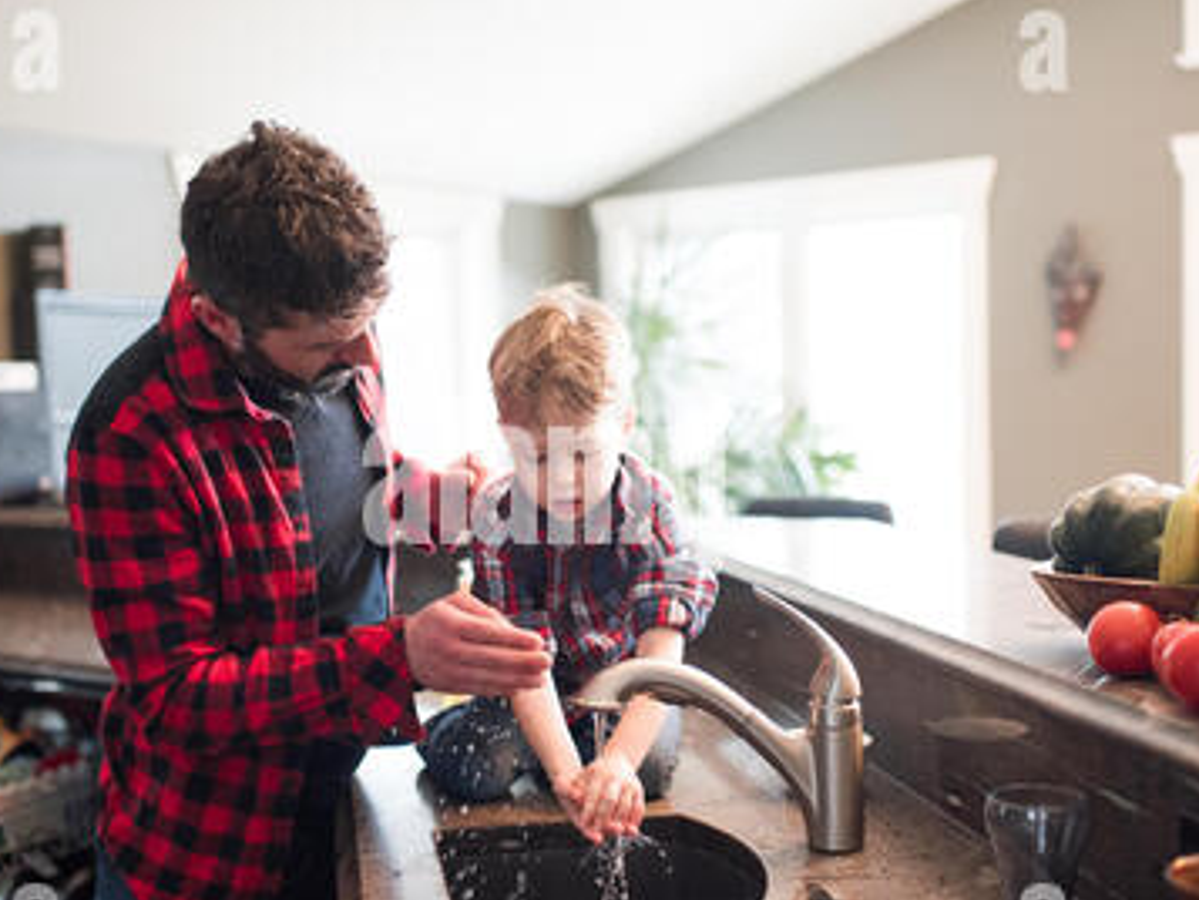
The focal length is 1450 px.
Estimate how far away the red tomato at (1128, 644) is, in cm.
120.3
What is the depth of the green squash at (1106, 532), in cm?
135.7
